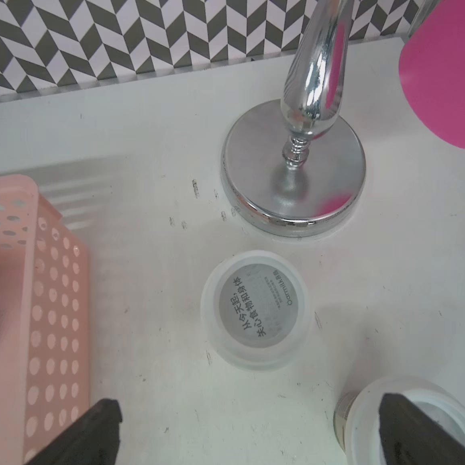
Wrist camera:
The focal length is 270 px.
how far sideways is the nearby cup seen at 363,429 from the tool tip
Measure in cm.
right: 7.0 cm
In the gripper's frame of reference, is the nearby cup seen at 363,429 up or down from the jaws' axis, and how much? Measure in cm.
down: 6.0 cm
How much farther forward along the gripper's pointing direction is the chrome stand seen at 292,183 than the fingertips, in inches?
8.0 in
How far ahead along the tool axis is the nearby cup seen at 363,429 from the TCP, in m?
0.030 m
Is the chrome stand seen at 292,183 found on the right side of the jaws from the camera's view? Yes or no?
yes
